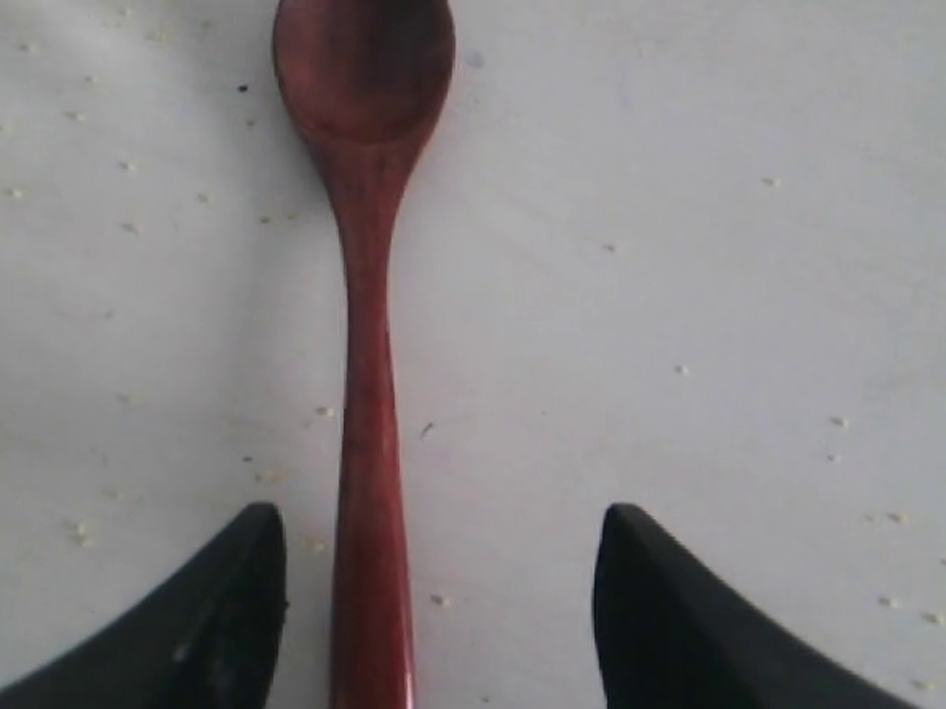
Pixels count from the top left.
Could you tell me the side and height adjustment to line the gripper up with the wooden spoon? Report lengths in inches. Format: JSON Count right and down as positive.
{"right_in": -0.7, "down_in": -2.7}

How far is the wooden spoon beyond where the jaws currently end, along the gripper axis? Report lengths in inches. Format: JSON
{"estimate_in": 3.6}

